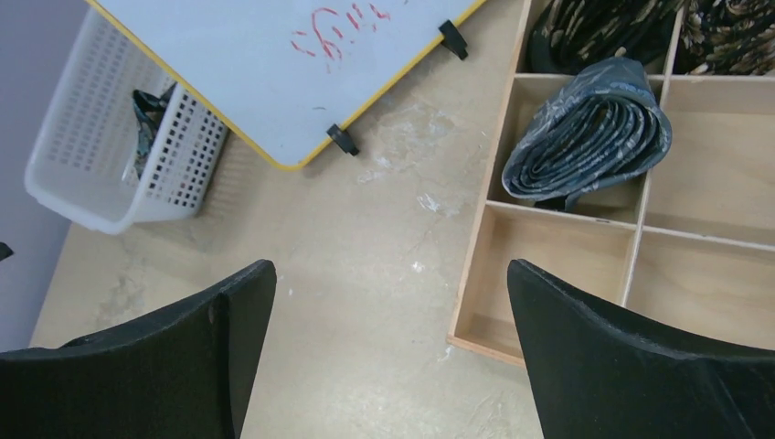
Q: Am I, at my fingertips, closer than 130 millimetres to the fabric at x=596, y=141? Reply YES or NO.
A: NO
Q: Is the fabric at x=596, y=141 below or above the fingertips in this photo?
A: above
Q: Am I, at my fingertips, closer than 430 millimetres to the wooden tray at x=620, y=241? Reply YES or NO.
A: YES
